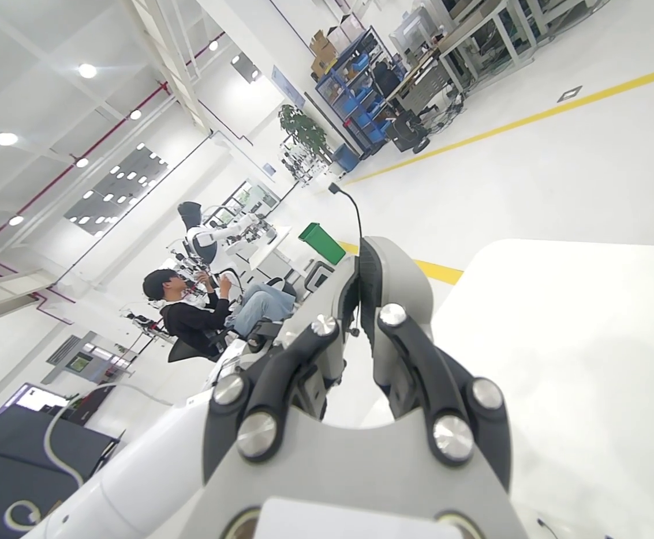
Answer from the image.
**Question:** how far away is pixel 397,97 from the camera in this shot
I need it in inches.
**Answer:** 130.2

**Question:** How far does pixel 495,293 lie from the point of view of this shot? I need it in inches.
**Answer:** 15.7

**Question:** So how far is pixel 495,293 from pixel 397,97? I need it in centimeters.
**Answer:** 386.3

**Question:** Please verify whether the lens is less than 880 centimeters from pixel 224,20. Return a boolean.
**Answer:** True

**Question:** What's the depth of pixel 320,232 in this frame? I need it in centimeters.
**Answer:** 258.1

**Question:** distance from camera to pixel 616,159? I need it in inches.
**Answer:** 41.6

